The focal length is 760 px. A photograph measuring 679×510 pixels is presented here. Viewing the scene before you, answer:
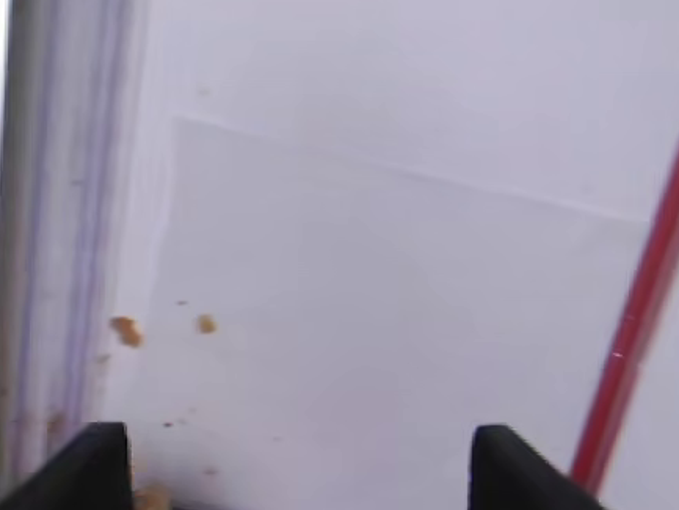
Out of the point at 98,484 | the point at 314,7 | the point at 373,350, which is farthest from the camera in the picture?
the point at 373,350

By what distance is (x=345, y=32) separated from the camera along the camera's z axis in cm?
20.8

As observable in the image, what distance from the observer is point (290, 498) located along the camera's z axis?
0.25m

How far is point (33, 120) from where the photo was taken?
0.21 meters

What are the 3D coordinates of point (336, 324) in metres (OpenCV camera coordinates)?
(-0.001, 0.021, 0.231)

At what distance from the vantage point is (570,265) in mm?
227

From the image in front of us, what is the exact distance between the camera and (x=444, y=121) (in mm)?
215

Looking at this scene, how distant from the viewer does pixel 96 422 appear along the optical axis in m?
0.24

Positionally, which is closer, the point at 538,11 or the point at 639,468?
the point at 538,11

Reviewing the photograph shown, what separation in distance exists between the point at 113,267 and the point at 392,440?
0.10m

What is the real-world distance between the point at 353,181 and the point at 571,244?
65 mm

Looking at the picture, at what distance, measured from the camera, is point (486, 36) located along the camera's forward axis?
208 millimetres

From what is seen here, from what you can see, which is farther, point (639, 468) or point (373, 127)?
point (639, 468)

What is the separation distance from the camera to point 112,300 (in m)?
0.23

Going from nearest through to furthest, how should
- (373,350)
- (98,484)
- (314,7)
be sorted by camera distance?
(98,484)
(314,7)
(373,350)

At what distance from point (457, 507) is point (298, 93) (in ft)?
0.46

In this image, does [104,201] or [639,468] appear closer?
[104,201]

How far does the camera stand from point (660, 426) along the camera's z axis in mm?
242

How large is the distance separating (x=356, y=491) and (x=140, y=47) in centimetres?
15.2

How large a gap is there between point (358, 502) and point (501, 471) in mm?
157

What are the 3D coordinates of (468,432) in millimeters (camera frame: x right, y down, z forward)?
(40, 56, 242)

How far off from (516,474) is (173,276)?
0.488 feet

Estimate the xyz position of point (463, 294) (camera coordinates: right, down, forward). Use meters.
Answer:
(0.037, 0.012, 0.229)
